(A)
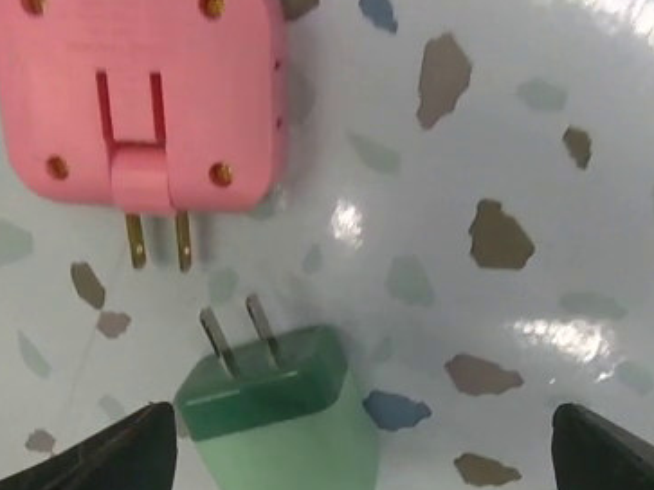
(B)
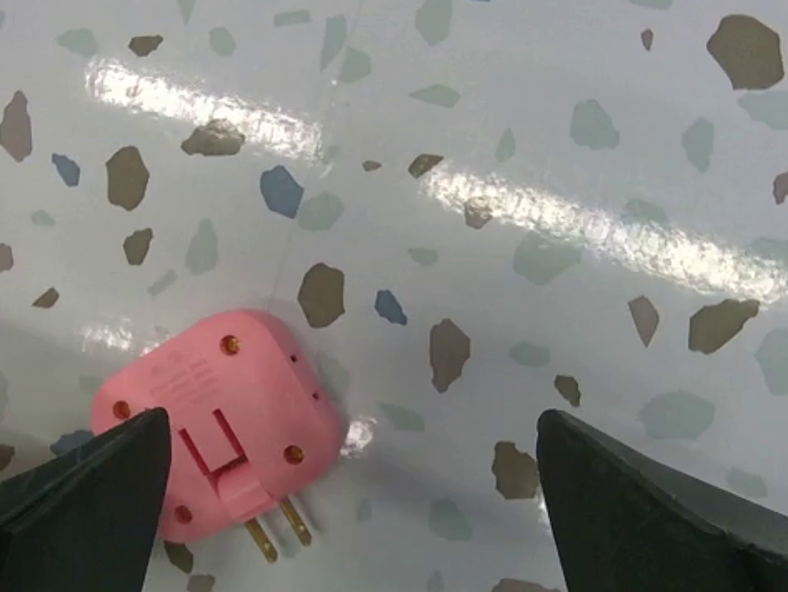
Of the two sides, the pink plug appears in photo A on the left.
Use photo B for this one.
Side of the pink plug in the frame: left.
